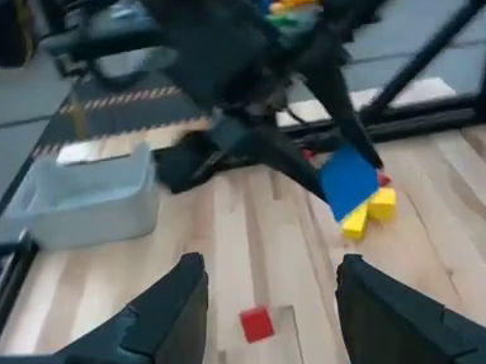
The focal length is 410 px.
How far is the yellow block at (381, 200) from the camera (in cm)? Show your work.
Physical span: about 4.3 cm
Opposite edges: (381, 188), (381, 221)
Span in the image = 221 - 188 = 33 px
Distance = focal length * physical span / span in the image = 410 * 4.3 / 33 = 53.4 cm
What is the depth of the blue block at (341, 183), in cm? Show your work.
Physical span: about 3.3 cm
Opposite edges: (325, 197), (367, 162)
Span in the image = sqrt((367 - 325)^2 + (197 - 162)^2) = 55 px
Distance = focal length * physical span / span in the image = 410 * 3.3 / 55 = 24.6 cm
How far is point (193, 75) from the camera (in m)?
0.222
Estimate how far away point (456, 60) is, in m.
2.500
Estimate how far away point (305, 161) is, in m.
0.282
